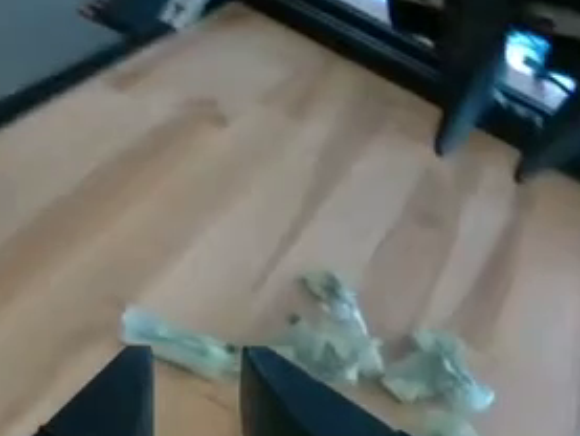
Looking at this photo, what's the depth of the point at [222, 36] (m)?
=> Around 0.61 m.
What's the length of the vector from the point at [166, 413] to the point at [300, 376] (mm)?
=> About 220 mm.
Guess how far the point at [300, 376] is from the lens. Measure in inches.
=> I'd estimate 4 in.
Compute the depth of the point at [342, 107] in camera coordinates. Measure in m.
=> 0.59 m from the camera.
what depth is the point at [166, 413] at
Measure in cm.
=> 30 cm from the camera.
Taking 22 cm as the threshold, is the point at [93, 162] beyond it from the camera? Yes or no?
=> Yes.
